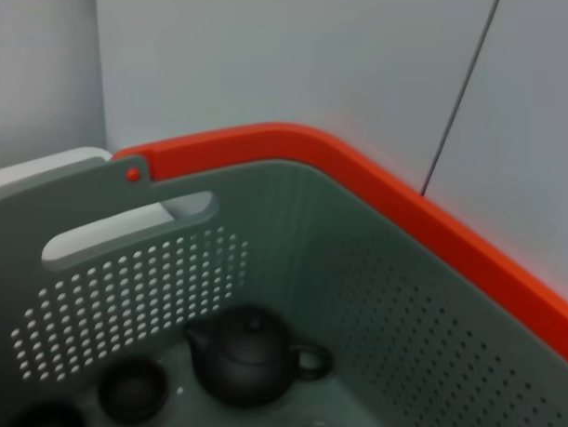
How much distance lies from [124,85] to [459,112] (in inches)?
16.99

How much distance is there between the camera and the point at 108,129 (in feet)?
2.284

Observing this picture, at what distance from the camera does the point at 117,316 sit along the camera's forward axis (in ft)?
1.324

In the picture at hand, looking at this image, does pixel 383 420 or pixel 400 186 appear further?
pixel 383 420

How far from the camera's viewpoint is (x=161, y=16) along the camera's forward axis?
0.505 m

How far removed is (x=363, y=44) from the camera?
33.2 centimetres

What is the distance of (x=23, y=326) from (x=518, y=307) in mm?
291

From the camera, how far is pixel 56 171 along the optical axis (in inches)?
12.33

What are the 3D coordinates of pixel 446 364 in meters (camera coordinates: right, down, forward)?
(0.104, 0.096, 0.362)

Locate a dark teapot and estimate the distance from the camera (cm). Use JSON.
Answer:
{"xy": [252, 356], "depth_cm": 42.7}

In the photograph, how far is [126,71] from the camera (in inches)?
23.48

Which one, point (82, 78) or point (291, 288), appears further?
point (82, 78)

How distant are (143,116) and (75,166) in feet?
0.984

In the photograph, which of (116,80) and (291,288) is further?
(116,80)

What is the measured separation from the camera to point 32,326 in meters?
0.357

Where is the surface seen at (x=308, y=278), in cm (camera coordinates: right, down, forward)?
(1.9, 5.2, 45.2)

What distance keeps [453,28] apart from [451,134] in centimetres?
5.6

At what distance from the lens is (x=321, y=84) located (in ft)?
1.253
